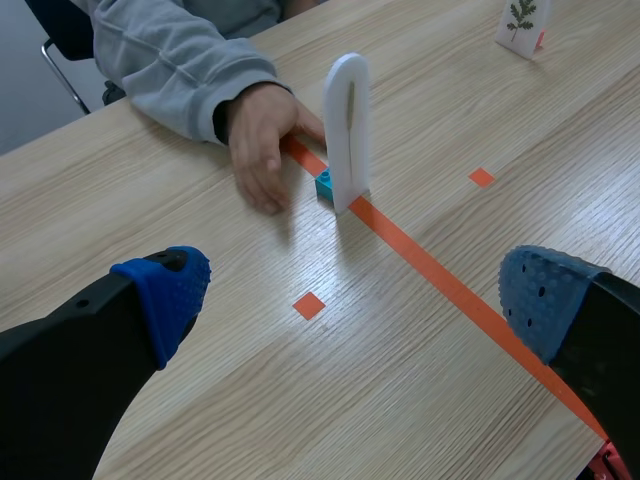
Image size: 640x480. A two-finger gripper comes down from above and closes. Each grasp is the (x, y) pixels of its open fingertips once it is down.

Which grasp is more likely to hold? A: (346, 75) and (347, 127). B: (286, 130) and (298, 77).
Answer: A

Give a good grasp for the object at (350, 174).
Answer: [[315, 100], [377, 99]]

